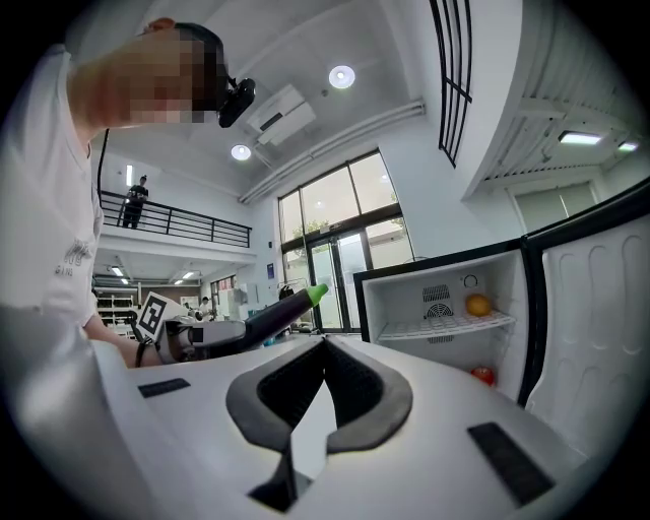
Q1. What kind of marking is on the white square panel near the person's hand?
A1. It has a bold black-and-white square pattern, like a printed tracking marker.

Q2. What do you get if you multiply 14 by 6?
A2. 84

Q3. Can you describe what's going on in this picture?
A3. A person in a white top and a head-mounted device holds a gripper in a bright, high-ceilinged room, next to an open mini fridge with a couple of round items inside.

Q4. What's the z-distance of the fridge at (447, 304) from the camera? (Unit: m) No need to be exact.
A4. ~0.4 m.

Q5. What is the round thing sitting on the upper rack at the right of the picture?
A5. An orange fruit

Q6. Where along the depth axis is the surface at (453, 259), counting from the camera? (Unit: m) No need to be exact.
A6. ~0.3 m.

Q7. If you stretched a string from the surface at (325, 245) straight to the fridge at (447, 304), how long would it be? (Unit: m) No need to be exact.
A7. ~3.5 m.

